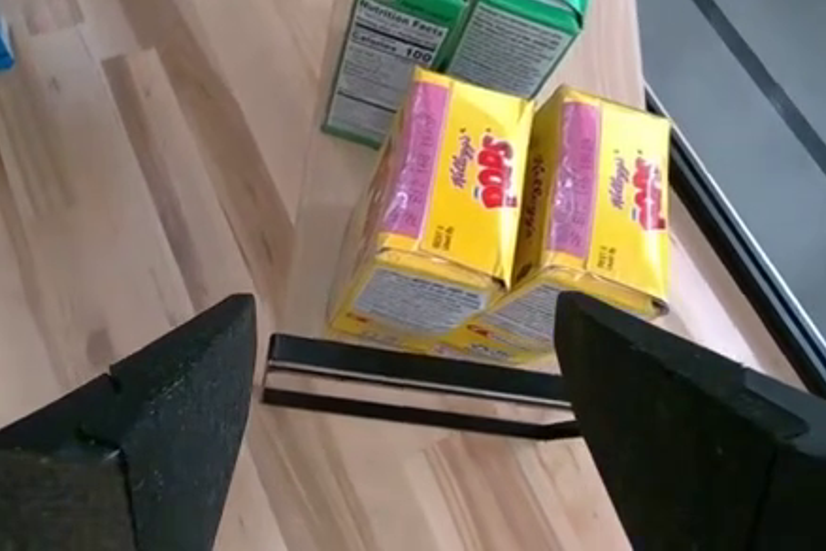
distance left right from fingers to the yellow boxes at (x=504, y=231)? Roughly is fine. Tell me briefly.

Roughly 33 mm right.

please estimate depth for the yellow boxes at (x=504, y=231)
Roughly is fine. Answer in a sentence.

I'd estimate 181 mm.

